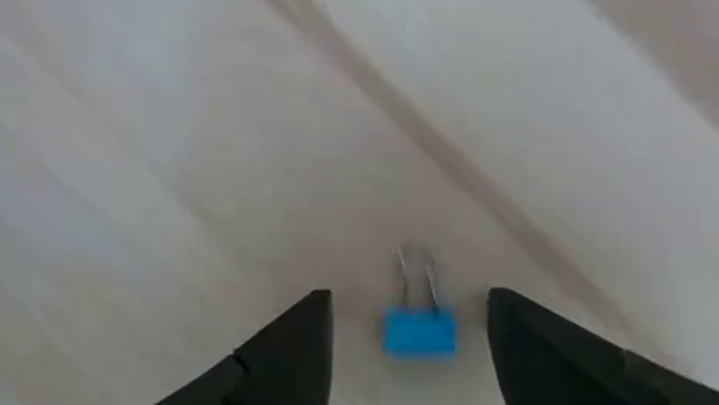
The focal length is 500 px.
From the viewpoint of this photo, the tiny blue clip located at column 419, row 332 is 110 mm away.
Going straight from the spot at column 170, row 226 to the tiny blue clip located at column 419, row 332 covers 63 mm.
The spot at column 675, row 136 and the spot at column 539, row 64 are 34 mm apart.
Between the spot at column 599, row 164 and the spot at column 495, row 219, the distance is 26 mm.
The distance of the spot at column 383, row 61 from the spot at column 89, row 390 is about 105 mm.
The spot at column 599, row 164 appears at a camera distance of 109 mm.
